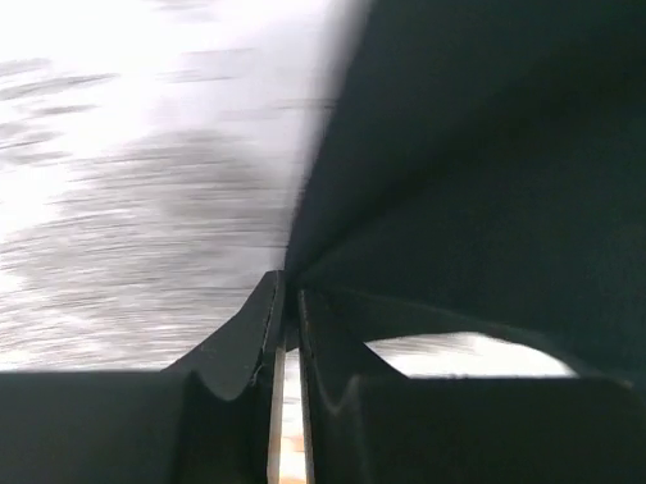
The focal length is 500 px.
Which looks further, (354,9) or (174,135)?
(174,135)

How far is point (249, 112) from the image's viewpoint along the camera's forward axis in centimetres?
11.4

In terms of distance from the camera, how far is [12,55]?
0.11m

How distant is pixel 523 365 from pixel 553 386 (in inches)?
5.64

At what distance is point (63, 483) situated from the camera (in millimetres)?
29

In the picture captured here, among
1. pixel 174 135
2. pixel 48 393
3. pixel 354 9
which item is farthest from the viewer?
pixel 174 135

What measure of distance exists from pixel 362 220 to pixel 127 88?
6.6cm

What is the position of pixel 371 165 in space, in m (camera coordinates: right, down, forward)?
(0.011, -0.018, 0.121)

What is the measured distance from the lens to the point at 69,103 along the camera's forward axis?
115 mm

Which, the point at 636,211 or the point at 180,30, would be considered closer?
the point at 180,30

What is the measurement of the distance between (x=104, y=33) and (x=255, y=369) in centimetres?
7.8

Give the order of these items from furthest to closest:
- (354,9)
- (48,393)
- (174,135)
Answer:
(174,135) > (354,9) > (48,393)

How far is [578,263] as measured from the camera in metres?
0.14

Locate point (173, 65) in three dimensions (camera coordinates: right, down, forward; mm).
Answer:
(-33, -39, 107)

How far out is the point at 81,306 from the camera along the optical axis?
0.549 ft

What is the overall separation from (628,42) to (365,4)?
0.167 ft

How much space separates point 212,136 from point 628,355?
13.8cm

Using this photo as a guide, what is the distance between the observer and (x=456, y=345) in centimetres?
16.2

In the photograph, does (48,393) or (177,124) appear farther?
(177,124)

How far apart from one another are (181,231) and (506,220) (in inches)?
3.42

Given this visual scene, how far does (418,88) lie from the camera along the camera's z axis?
107 mm

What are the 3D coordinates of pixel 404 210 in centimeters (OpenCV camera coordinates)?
(2.0, -0.8, 12.8)

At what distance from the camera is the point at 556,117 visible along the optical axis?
109 mm
